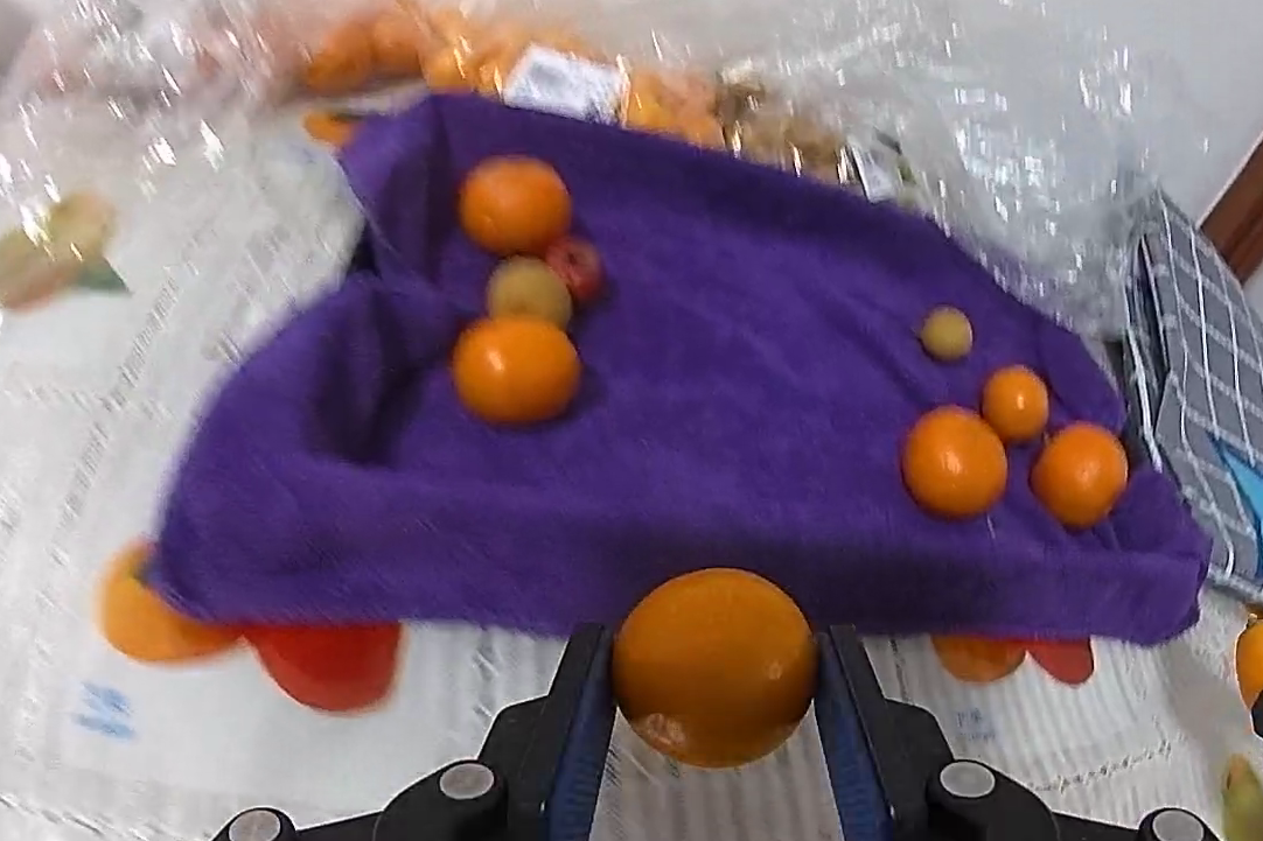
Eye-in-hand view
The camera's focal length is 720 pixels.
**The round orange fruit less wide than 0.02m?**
no

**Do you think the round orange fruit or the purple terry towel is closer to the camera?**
The round orange fruit.

